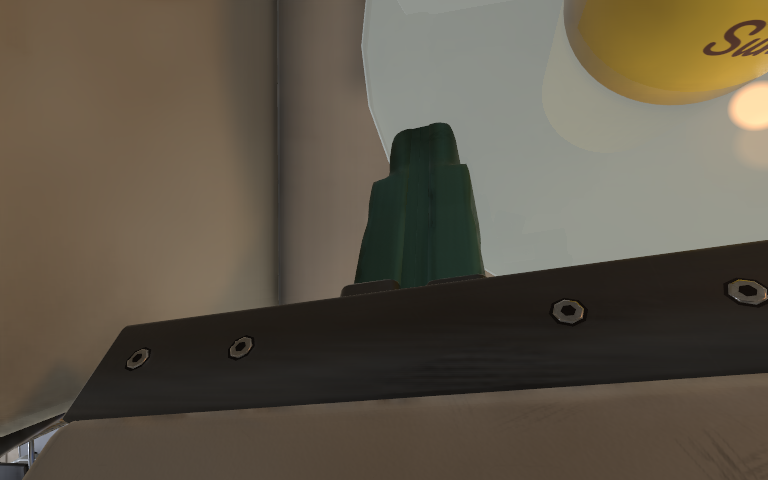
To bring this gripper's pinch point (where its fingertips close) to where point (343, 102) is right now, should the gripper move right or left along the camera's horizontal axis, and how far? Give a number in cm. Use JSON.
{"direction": "left", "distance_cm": 3.4}

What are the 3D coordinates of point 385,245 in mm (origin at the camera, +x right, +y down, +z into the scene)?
(0, 1, 99)

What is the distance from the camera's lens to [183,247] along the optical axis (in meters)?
0.138

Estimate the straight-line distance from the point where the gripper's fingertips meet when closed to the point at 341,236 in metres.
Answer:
0.063

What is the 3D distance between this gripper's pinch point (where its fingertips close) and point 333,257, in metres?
0.070

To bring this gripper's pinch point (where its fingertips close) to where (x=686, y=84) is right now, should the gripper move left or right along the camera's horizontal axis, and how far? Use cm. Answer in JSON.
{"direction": "right", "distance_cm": 7.7}

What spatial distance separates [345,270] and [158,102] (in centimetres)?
9.8

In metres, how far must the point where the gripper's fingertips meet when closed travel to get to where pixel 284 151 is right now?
0.081

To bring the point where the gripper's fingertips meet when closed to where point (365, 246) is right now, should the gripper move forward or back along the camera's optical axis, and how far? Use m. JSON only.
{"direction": "back", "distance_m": 0.048}

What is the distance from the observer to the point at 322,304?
72 millimetres

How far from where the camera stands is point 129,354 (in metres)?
0.076

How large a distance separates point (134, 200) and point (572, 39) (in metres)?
0.154

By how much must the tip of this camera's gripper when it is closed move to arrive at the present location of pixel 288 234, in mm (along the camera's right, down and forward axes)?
(-60, 28, 49)

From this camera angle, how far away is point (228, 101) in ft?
0.538

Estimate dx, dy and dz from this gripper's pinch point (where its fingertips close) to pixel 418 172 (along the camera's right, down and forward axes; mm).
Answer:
(-5, 12, -28)

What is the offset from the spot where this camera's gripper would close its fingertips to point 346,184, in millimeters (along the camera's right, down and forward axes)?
(-32, 6, 43)

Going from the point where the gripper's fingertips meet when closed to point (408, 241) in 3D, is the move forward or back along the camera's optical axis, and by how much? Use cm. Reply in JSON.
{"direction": "back", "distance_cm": 5.0}

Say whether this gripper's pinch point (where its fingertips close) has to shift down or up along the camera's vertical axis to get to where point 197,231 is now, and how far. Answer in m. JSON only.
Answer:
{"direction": "down", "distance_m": 0.028}

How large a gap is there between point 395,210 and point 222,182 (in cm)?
8.2

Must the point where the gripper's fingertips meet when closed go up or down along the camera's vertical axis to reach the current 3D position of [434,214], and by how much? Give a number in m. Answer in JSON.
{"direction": "down", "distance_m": 0.025}
